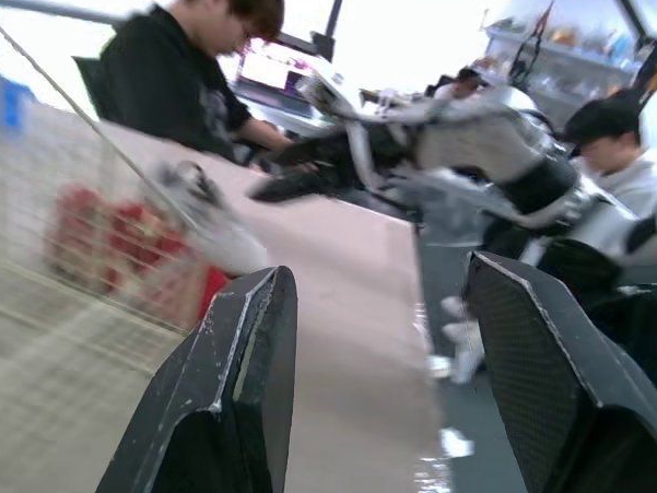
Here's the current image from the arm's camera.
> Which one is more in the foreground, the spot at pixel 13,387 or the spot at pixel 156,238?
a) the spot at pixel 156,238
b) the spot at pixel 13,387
b
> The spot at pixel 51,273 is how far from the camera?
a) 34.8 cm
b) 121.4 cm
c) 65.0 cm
a
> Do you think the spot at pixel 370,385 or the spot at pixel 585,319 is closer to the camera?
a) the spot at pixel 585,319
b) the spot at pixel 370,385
a
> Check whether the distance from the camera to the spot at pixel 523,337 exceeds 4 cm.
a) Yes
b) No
a
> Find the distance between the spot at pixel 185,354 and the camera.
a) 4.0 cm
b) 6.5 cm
b
